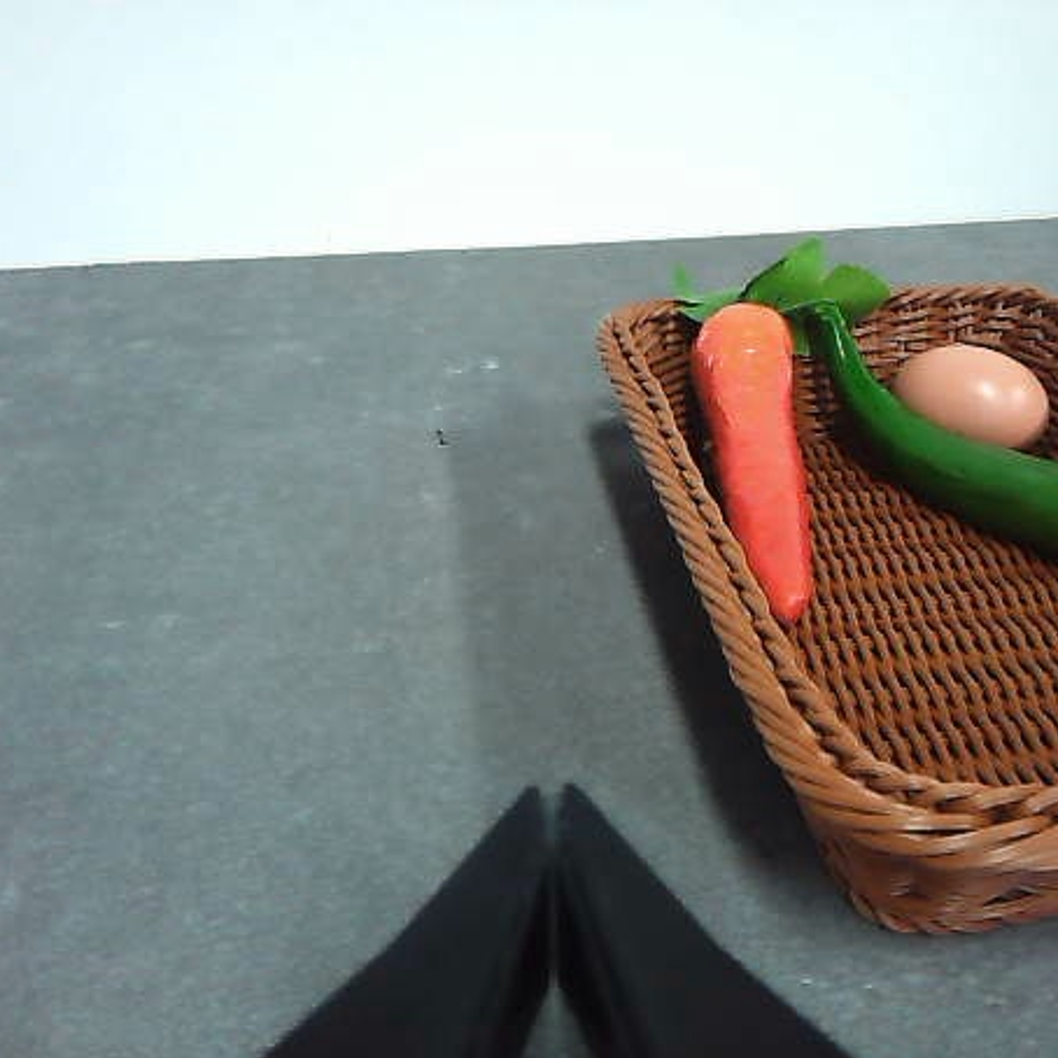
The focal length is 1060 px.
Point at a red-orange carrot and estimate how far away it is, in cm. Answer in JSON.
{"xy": [756, 443], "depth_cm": 36.5}
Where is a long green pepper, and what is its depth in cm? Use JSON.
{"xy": [1003, 488], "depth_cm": 36.4}
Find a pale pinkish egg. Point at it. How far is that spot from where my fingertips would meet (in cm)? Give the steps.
Where the fingertips would meet: pixel (561, 815), depth ~ 12.3 cm
Pale pinkish egg: pixel (972, 395), depth ~ 40.7 cm
Forward = object depth - fingertip depth = 40.7 - 12.3 = 28.4 cm
Right of the fingertips ~ 16.0 cm
Down from the fingertips ~ -9.3 cm
Total distance = sqrt(forward**2 + right**2 + down**2) = sqrt(28.4**2 + 16.0**2 + (-9.3)**2) = 33.9 cm
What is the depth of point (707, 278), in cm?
66.4
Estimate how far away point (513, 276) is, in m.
0.68
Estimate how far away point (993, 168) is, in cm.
74.0
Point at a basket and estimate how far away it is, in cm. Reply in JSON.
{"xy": [1003, 816], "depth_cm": 19.8}
